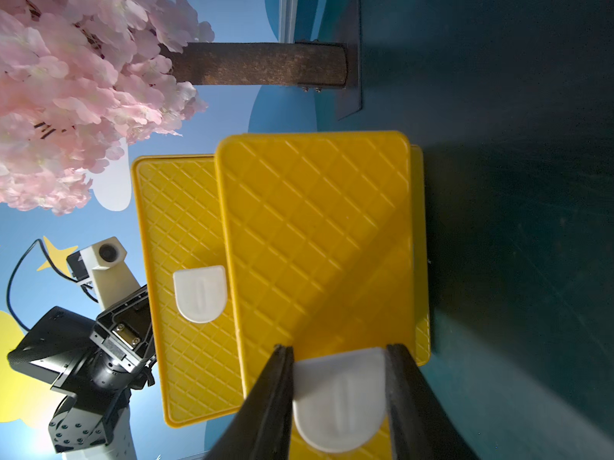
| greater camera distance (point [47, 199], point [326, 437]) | Point [47, 199]. |
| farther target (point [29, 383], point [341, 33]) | Point [29, 383]. |
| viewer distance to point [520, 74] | 4.8 in. |
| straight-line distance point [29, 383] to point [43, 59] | 32.9 in. |
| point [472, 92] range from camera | 6.1 in. |
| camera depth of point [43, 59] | 10.3 in. |
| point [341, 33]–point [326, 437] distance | 18.5 in. |
